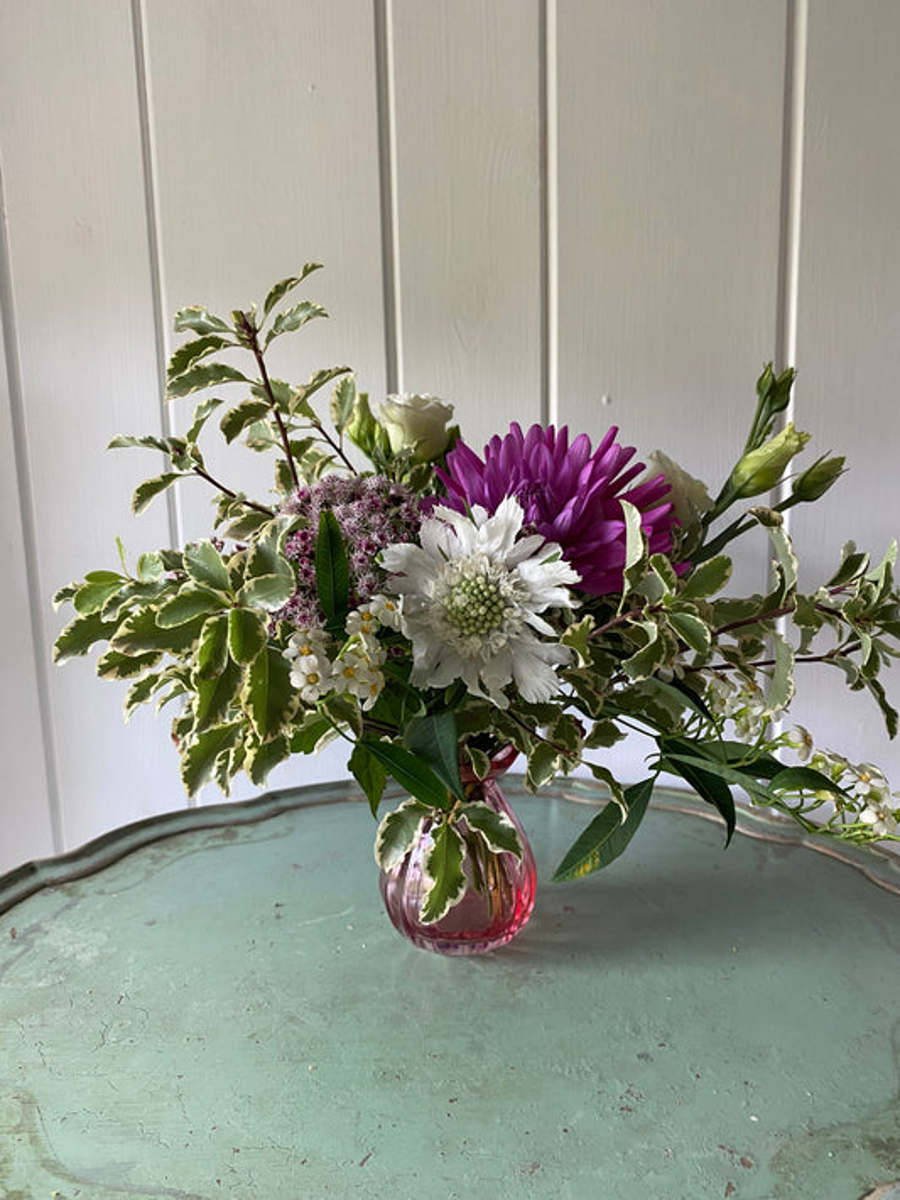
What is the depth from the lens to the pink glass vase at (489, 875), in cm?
69.4
